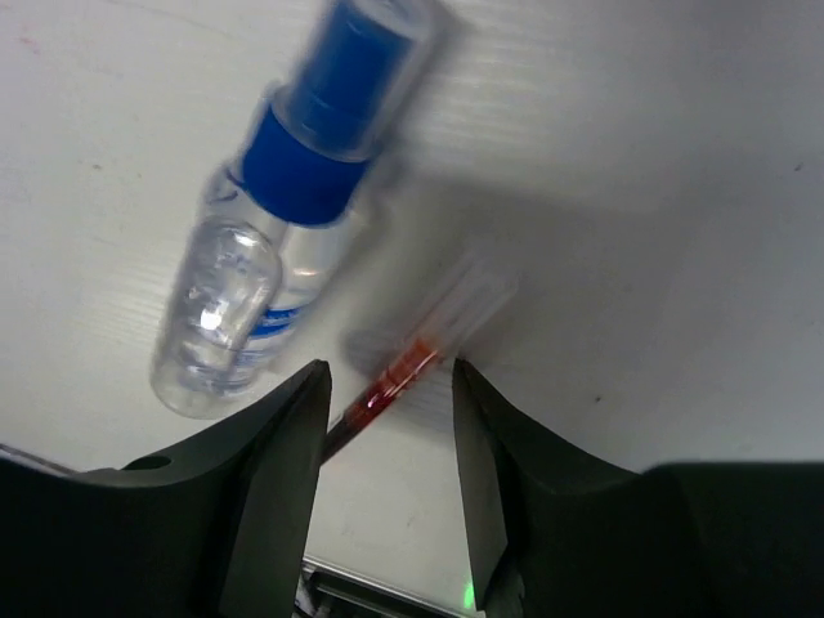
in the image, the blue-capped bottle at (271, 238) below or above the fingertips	above
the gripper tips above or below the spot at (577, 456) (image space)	above
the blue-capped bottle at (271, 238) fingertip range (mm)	60
